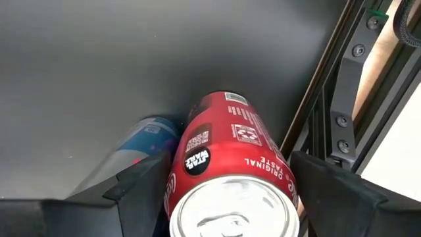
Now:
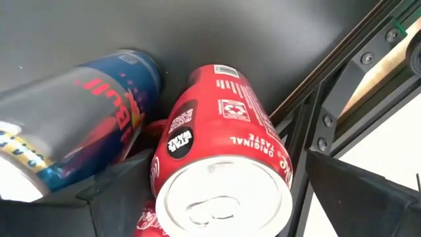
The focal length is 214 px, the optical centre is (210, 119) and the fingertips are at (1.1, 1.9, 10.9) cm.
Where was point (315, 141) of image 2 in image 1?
[334, 144]
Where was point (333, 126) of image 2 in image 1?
[349, 125]
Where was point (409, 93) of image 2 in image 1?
[417, 72]
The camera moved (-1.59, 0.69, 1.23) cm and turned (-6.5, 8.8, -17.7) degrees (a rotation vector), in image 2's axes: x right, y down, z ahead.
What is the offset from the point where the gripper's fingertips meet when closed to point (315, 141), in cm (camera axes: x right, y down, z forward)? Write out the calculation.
In image 1: (334, 144)
Lens distortion: small
Corrected for the turn = (334, 144) rotated by (6.5, -8.8, 17.7) degrees = (284, 148)
Parallax in x = 284 − 315 = -31 px
Pixels from centre = 284 − 210 = 74 px
Depth = (focal length × move right − pixels from centre × move ahead) ÷ parallax = (214 × (-1.59) − 74 × 1.23) ÷ (-31) = (-340.26 − 91.02) ÷ (-31) = -431.28 ÷ (-31) = 13.9 cm
Right of the camera = (x − centre x) × depth ÷ focal length = (315 − 210) × 13.9 ÷ 214 = 6.8 cm
Down from the camera = (y − centre y) × depth ÷ focal length = (141 − 119) × 13.9 ÷ 214 = 1.4 cm
Offset = (right, down, depth) − fingertips = (6.8, 1.4, 13.9) − (1.1, 1.9, 10.9) = (5.7, -0.5, 3.0) cm
Between the fingers? no
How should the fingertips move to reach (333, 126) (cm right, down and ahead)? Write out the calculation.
In image 1: (349, 125)
Lens distortion: small
Corrected for the turn = (349, 125) rotated by (6.5, -8.8, 17.7) degrees = (302, 135)
Parallax in x = 302 − 333 = -31 px
Pixels from centre = 302 − 210 = 92 px
Depth = (focal length × move right − pixels from centre × move ahead) ÷ parallax = (214 × (-1.59) − 92 × 1.23) ÷ (-31) = (-340.26 − 113.16) ÷ (-31) = -453.42 ÷ (-31) = 14.6 cm
Right of the camera = (x − centre x) × depth ÷ focal length = (333 − 210) × 14.6 ÷ 214 = 8.4 cm
Down from the camera = (y − centre y) × depth ÷ focal length = (126 − 119) × 14.6 ÷ 214 = 0.5 cm
Offset = (right, down, depth) − fingertips = (8.4, 0.5, 14.6) − (1.1, 1.9, 10.9) = (7.3, -1.4, 3.7) cm
Between the fingers? no
